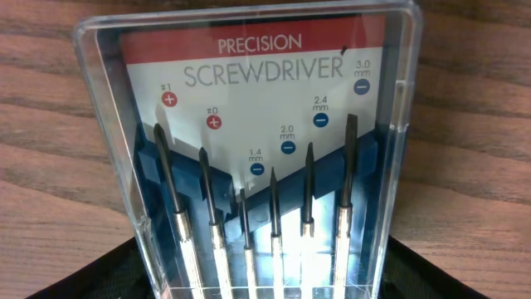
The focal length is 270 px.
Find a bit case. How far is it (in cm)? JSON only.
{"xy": [251, 96], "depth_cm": 7.2}
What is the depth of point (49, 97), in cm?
7.8
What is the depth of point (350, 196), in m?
0.08
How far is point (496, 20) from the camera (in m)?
0.07
